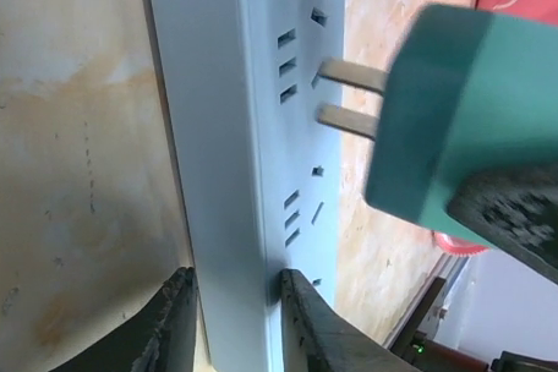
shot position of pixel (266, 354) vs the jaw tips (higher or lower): Lower.
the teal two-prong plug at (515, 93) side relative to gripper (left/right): Right.
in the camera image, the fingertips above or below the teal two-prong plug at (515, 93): Below.
